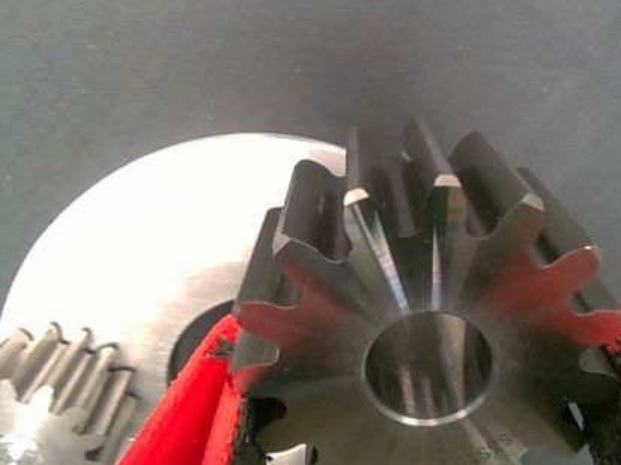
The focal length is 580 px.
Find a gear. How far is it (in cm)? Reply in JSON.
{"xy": [426, 352], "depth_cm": 7.5}
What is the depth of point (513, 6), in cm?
16.2
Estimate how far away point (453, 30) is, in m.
0.161
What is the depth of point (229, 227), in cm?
15.7
